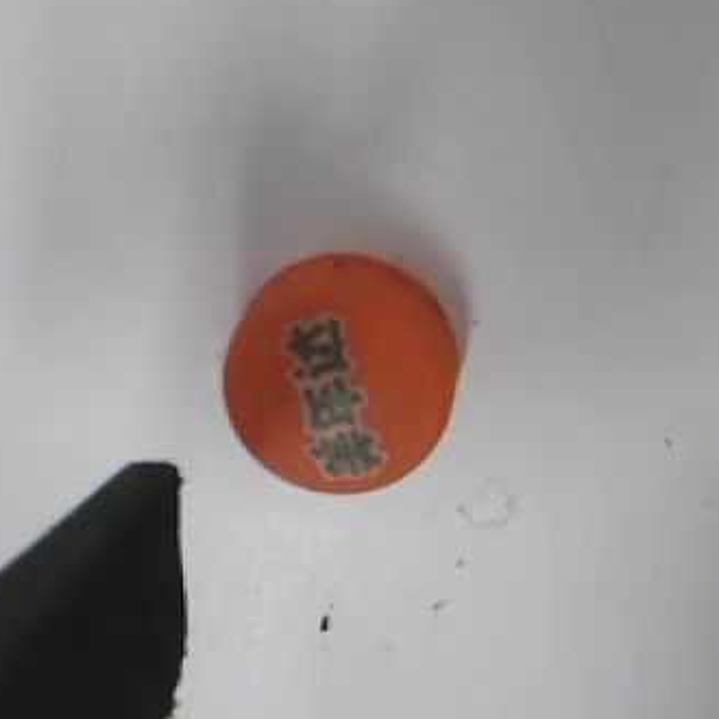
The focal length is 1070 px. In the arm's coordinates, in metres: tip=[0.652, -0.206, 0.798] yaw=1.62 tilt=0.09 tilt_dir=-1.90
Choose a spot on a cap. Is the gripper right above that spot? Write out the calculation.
Cap: at (345, 371)
Going straight down, the gripper lands at: (479, 435)
Offset right in the image ~ -0.015 m
Offset up in the image ~ 0.015 m
Image right, in the arm's axes = (cos(yaw), sin(yaw)) = (cos(1.62), sin(1.62)) = (-0.049, 0.999)
Image up, in the arm's axes = (-sin(yaw), cos(yaw)) = (-0.999, -0.049)
Move = offset right * image right + offset up * image up = -0.015 * (-0.049, 0.999) + 0.015 * (-0.999, -0.049) = (-0.014, -0.016) m
Target = tip + move = (0.652, -0.206) + (-0.014, -0.016) = (0.638, -0.222) m
Length of the move = sqrt((-0.014)**2 + (-0.016)**2) = 0.021 m
Lined up (within 0.02 m)? 0.021 >= 0.02, so no
